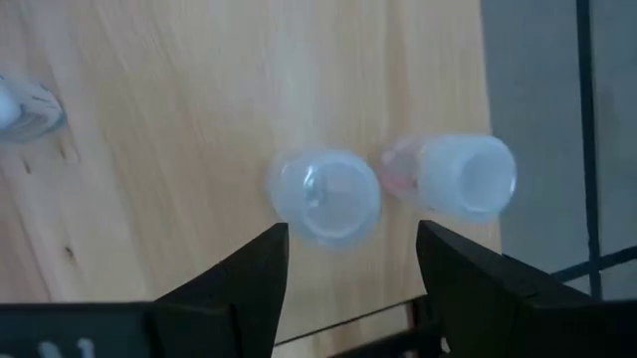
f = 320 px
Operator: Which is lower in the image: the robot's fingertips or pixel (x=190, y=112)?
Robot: The robot's fingertips.
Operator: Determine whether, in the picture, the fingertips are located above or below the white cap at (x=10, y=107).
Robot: Below.
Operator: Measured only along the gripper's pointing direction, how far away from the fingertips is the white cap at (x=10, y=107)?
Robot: Approx. 0.104 metres.
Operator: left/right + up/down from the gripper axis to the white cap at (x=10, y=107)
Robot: Left 0.203 metres / up 0.029 metres.
